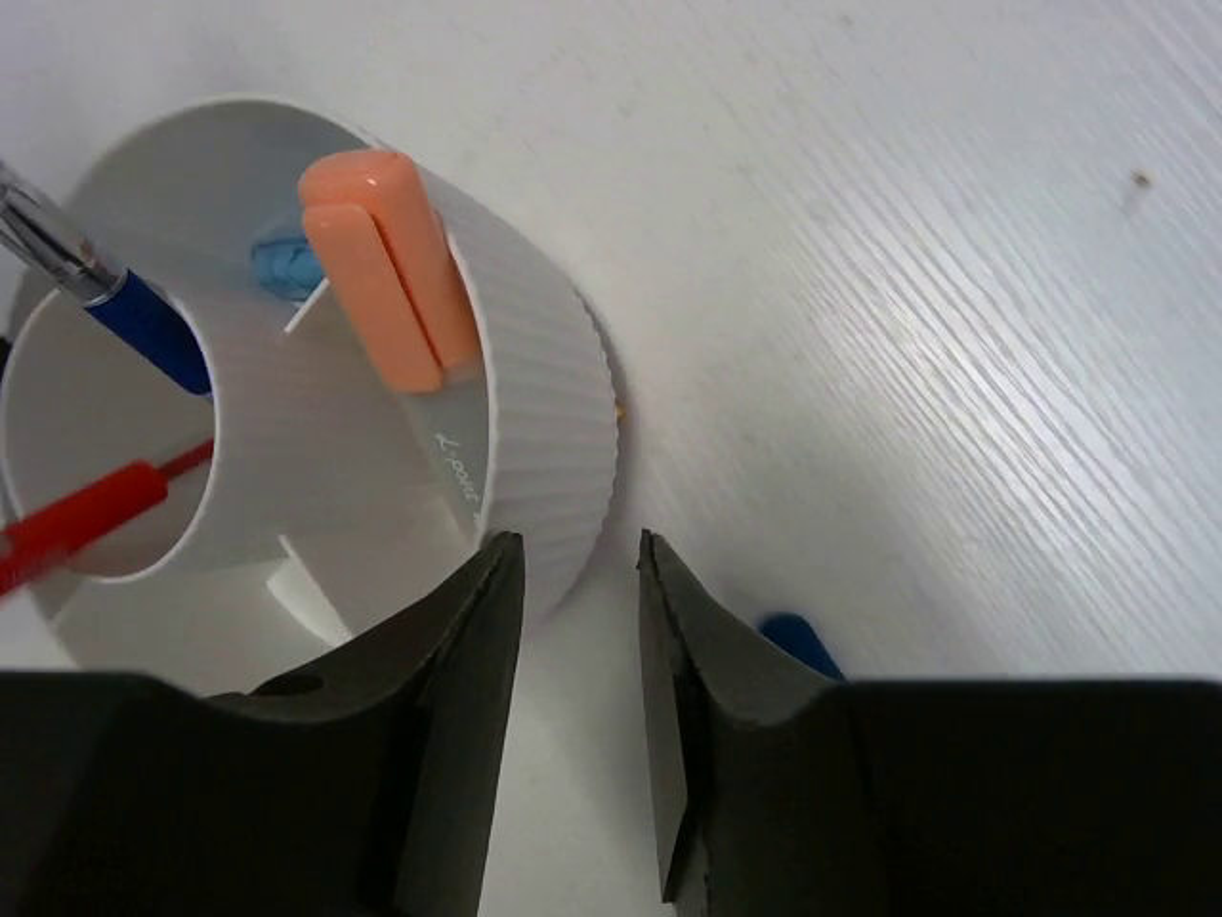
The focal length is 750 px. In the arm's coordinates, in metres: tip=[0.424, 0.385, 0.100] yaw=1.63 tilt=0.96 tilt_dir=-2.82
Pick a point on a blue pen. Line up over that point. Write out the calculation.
Blue pen: pixel (41, 234)
Going straight down, the gripper lands at: (685, 531)
Error right in the image ≈ -0.093 m
Error up in the image ≈ 0.061 m
Image right, in the arm's axes = (cos(yaw), sin(yaw)) = (cos(1.63), sin(1.63)) = (-0.059, 0.998)
Image up, in the arm's axes = (-sin(yaw), cos(yaw)) = (-0.998, -0.059)
Move = error right * image right + error up * image up = -0.093 * (-0.059, 0.998) + 0.061 * (-0.998, -0.059) = (-0.055, -0.096) m
Target = tip + move = (0.424, 0.385) + (-0.055, -0.096) = (0.369, 0.289) m
Distance to move = sqrt((-0.055)^2 + (-0.096)^2) = 0.111 m
Lined up to begin with (within 0.02 m)? 0.111 >= 0.02, so no
